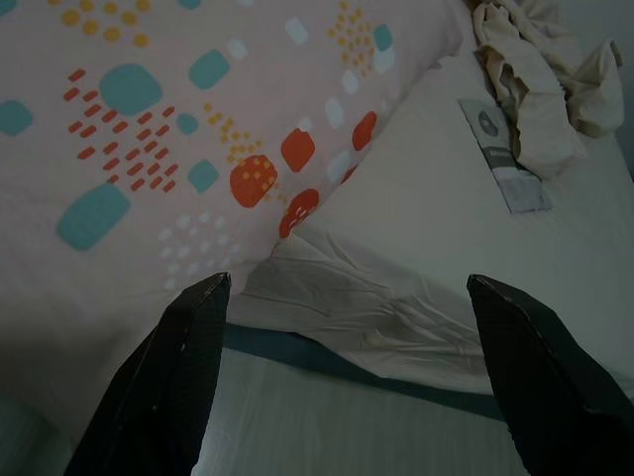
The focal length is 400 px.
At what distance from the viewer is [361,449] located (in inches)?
32.16

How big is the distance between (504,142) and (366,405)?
0.60 m

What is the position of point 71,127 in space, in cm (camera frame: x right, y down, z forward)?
(-13.3, -5.8, 21.3)

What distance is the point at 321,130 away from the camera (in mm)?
308

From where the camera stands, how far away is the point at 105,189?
0.723 ft

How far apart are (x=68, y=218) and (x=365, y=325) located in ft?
1.31

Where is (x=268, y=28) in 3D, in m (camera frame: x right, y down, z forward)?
(-0.034, -0.146, 0.281)

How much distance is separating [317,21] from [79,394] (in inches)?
12.17

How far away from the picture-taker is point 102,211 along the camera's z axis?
220 mm

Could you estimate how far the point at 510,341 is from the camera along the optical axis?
0.288ft

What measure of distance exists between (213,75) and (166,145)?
0.06 m

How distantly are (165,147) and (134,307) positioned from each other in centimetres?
9.7

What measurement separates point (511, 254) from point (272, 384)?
1.635ft

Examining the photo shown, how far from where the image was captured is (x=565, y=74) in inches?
30.64

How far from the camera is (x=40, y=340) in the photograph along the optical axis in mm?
217

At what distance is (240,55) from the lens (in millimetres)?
265

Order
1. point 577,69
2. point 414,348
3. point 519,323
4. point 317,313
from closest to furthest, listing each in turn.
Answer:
point 519,323 < point 317,313 < point 414,348 < point 577,69

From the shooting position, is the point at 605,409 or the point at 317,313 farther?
the point at 317,313

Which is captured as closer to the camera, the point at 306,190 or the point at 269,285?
the point at 306,190

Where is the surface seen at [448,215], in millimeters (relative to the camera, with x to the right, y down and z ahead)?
(176, -24, 530)

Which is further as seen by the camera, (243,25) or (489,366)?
(243,25)

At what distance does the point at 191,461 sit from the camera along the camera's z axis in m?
0.08

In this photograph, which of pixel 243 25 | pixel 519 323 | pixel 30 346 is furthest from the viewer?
pixel 243 25
